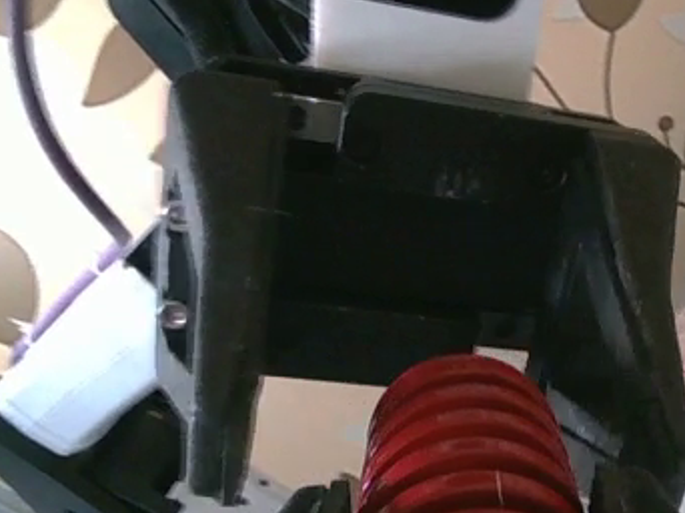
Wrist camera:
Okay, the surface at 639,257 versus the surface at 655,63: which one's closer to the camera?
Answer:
the surface at 639,257
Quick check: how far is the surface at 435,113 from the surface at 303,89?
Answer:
about 1.0 inches
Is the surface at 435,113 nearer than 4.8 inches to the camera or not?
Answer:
no
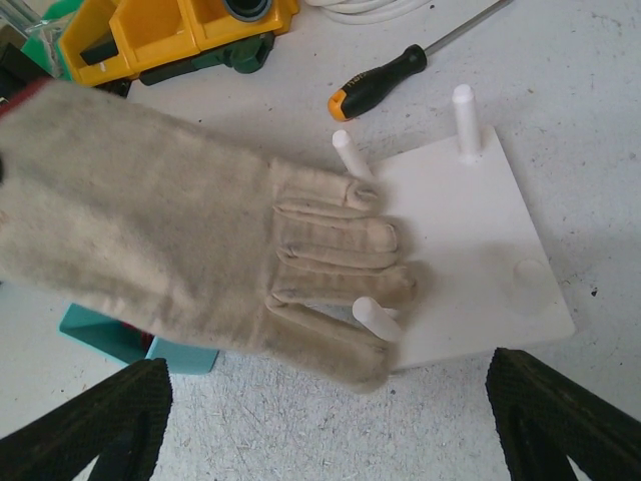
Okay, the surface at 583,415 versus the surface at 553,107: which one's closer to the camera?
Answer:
the surface at 583,415
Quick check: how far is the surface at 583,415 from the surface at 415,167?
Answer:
about 10.0 inches
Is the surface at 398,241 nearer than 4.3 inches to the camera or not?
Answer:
no
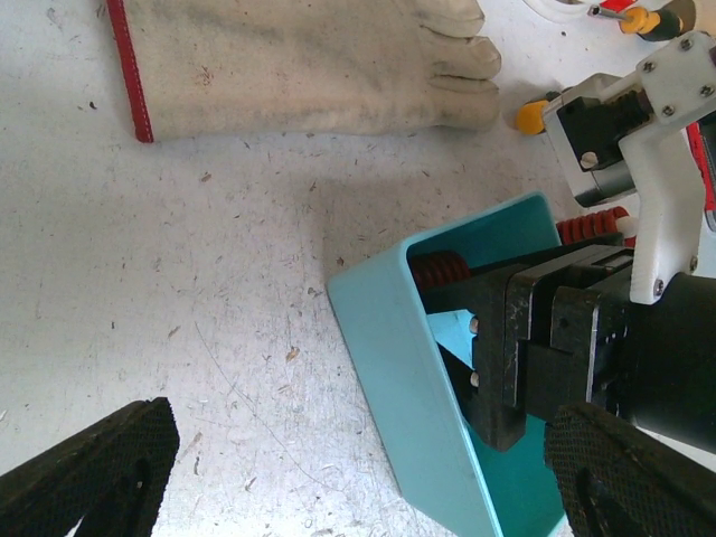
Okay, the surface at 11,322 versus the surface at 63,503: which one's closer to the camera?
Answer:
the surface at 63,503
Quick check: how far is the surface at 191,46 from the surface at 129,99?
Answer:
about 1.4 inches
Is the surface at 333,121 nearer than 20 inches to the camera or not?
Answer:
yes
